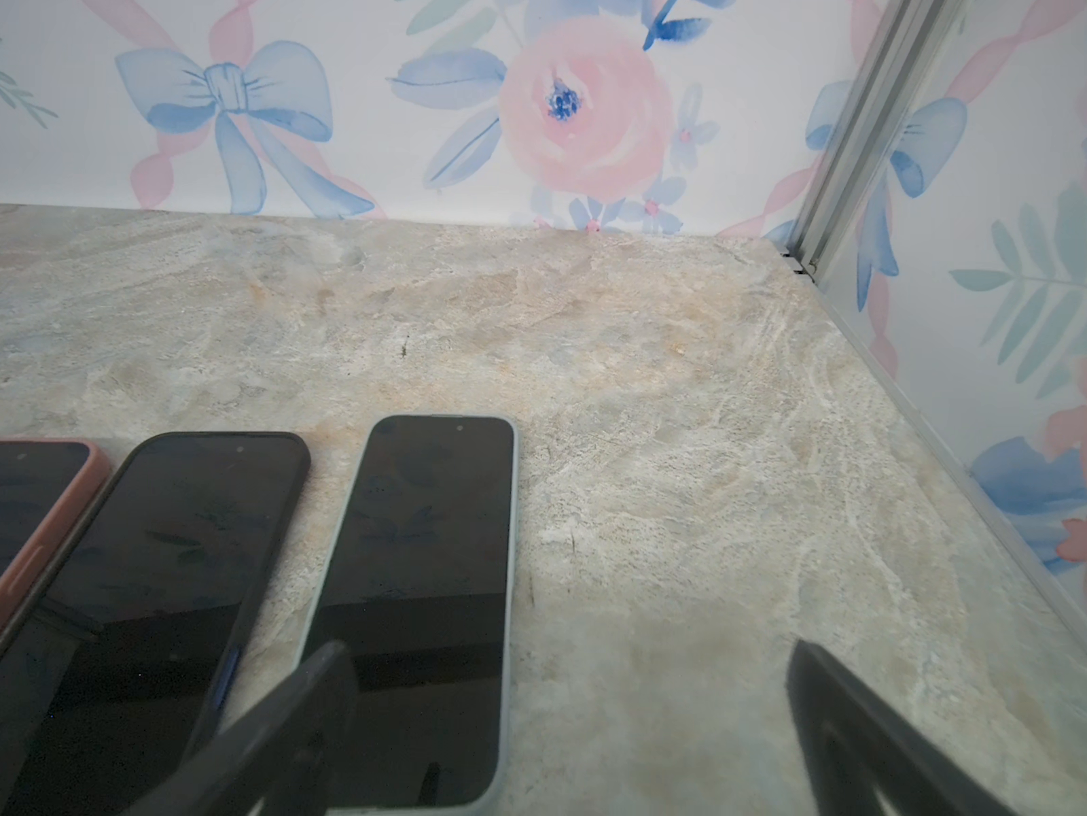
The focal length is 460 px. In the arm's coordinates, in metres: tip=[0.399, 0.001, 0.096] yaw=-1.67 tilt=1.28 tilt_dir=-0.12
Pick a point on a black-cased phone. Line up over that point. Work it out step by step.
Black-cased phone: pixel (100, 698)
Where the gripper would land: (544, 765)
Error right in the picture ≈ -0.141 m
Error up in the picture ≈ 0.012 m
Picture right, in the arm's axes = (cos(yaw), sin(yaw)) = (cos(-1.67), sin(-1.67)) = (-0.099, -0.995)
Picture up, in the arm's axes = (-sin(yaw), cos(yaw)) = (0.995, -0.099)
Move = error right * picture right + error up * picture up = -0.141 * (-0.099, -0.995) + 0.012 * (0.995, -0.099) = (0.026, 0.139) m
New position = tip + move = (0.399, 0.001) + (0.026, 0.139) = (0.425, 0.140) m
Length of the move = sqrt(0.026^2 + 0.139^2) = 0.141 m
Lined up to begin with (within 0.02 m)? 0.141 >= 0.02, so no
